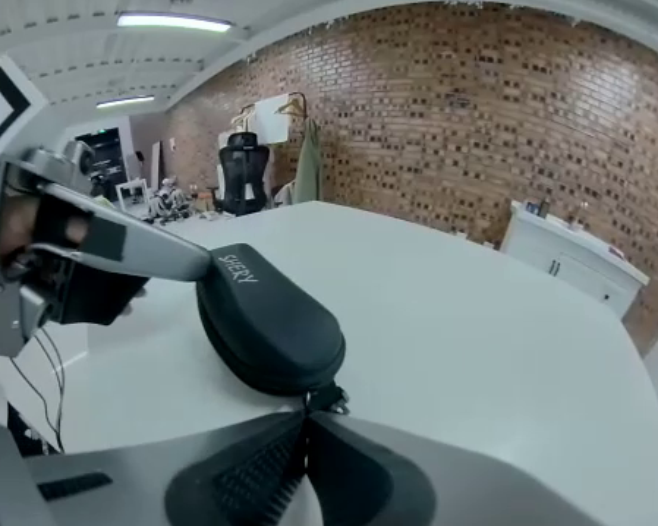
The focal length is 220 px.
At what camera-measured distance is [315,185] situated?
7.074 feet

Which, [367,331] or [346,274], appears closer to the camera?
[367,331]

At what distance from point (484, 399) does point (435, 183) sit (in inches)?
79.90

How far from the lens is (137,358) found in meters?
0.144

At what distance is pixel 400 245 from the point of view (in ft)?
1.291

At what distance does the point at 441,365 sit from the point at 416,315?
65 mm

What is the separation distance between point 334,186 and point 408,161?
2.725 ft

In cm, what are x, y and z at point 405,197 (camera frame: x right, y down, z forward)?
(69.9, -61.6, 202.9)

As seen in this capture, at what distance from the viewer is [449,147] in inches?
65.30

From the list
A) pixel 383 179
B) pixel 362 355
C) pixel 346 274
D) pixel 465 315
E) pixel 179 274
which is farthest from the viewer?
pixel 383 179

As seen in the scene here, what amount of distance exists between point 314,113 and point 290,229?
2398 mm

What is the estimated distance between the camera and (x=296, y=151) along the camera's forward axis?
8.323 ft

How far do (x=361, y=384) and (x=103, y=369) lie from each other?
0.754 ft

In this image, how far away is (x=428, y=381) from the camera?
0.146 meters

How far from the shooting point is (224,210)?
2155mm

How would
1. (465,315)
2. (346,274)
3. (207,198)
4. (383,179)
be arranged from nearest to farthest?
(465,315) < (346,274) < (383,179) < (207,198)

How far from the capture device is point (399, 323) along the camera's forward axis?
0.208 meters

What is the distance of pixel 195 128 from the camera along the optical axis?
11.989 ft

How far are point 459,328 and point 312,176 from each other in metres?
2.123

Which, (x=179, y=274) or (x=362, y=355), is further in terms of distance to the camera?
(x=362, y=355)

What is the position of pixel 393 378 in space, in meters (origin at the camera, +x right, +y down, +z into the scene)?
(0.050, 0.084, 0.148)

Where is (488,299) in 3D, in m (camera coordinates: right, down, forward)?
(0.205, 0.039, 0.254)

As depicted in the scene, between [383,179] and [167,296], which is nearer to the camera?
[167,296]
